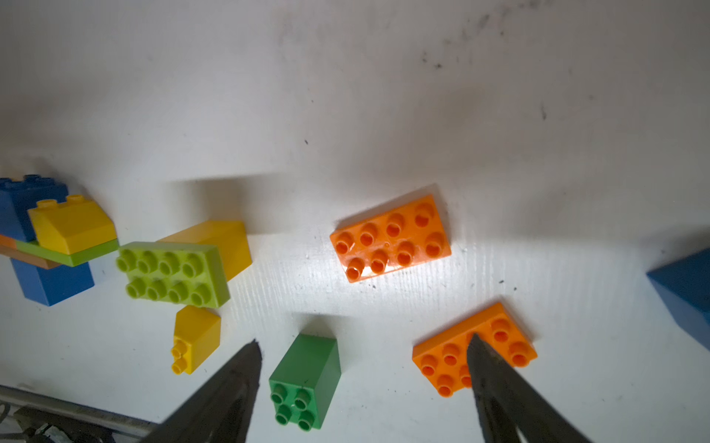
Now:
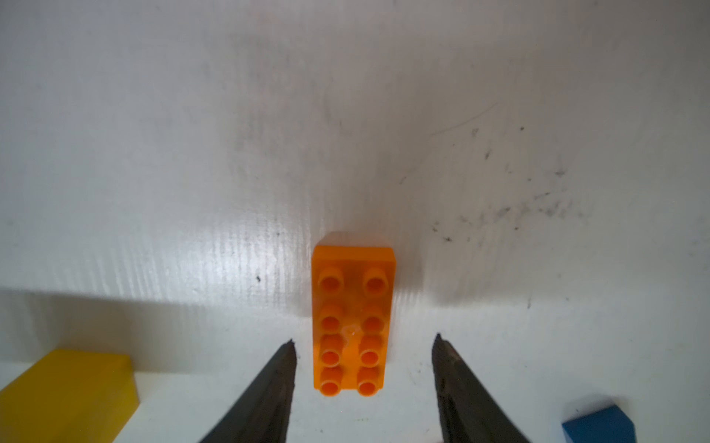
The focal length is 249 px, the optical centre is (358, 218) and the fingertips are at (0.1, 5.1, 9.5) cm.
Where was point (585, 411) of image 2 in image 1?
[675, 253]
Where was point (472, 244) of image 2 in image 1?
[463, 64]
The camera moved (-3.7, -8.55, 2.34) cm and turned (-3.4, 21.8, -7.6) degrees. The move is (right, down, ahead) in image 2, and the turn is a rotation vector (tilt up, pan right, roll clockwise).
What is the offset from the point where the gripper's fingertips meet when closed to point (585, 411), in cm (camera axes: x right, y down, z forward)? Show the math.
In image 1: (675, 253)
Lens distortion: small
Without the rotation = (675, 253) rotated by (3.4, -21.8, 7.6) degrees = (497, 255)
Disparity in y = 255 − 411 = -156 px
Pixels from centre = 255 − 218 = 37 px
Depth = (focal length × move down − pixels from centre × move ahead) / disparity = (249 × (-8.55) − 37 × 2.34) / (-156) = (-2128.95 − 86.58) / (-156) = -2215.53 / (-156) = 14.2 cm
Right of the camera ≈ 13.0 cm
Down from the camera ≈ 10.3 cm
Offset = (right, down, depth) − fingertips = (13.0, 10.3, 14.2) − (0.1, 5.1, 9.5) = (12.9, 5.2, 4.7) cm
Between the fingers? no
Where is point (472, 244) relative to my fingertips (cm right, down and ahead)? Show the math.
In image 1: (463, 64)
Lens distortion: small, but non-square pixels can throw off triangulation
Depth by eye ≈ 10.8 cm
Right of the camera = (x − centre x) × depth / focal length = (472 − 358) × 10.8 / 249 = 4.9 cm
Down from the camera = (y − centre y) × depth / focal length = (244 − 218) × 10.8 / 249 = 1.1 cm
Offset = (right, down, depth) − fingertips = (4.9, 1.1, 10.8) − (0.1, 5.1, 9.5) = (4.8, -4.0, 1.3) cm
Between the fingers? no
